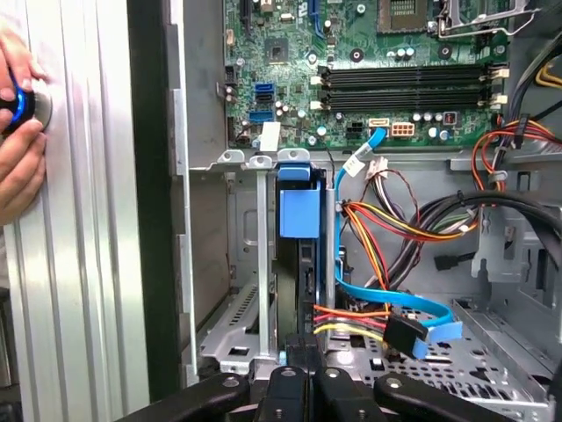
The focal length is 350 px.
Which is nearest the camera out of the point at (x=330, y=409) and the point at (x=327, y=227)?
The point at (x=330, y=409) is closer to the camera.
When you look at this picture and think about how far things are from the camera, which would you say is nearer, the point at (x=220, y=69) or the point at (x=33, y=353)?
I'd say the point at (x=220, y=69).
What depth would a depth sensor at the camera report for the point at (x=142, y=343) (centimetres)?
About 39.5 centimetres.
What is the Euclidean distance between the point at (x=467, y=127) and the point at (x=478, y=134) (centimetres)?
About 1.1 centimetres.
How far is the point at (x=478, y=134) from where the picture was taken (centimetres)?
Close to 30.4 centimetres.
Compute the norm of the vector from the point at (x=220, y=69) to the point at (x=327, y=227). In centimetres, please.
It comes to 20.1 centimetres.
